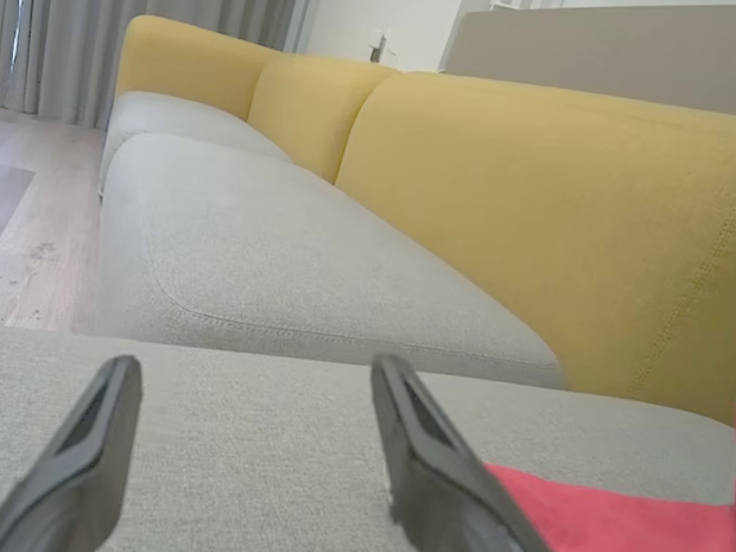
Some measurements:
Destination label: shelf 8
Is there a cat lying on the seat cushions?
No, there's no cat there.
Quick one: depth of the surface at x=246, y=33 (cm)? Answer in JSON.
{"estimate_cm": 345}
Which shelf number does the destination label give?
Shelf 8
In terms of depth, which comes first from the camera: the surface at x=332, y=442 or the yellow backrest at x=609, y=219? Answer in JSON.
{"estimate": "surface at x=332, y=442"}
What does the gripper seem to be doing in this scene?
Possibly handling red cloth on a sofa
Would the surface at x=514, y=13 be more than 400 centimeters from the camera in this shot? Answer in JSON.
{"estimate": false}
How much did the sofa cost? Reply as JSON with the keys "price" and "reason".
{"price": null, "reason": "The photo can't show what the sofa cost."}
